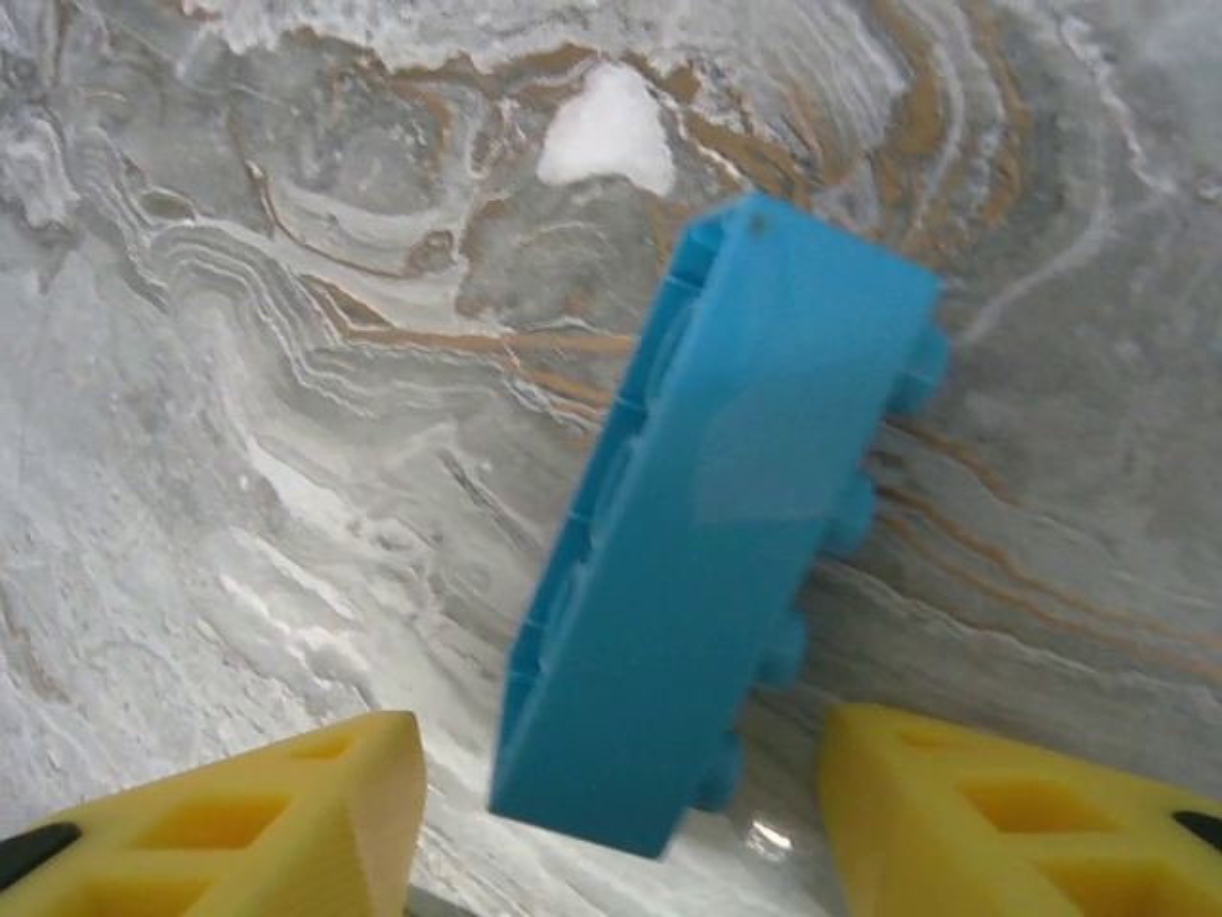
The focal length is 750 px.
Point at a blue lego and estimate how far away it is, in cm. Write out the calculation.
Position in the image: (724, 514)
Edges: (590, 841), (842, 230)
Size in pixels = √((842 − 590)² + (841 − 230)²) = 661 px
Real size ≈ 6.1 cm
Distance from the camera = focal length × real size ÷ size in pixels = 750 × 6.1 ÷ 661 = 6.9 cm
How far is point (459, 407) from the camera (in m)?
0.12
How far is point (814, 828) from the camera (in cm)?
9.6
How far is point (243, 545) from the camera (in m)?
0.14
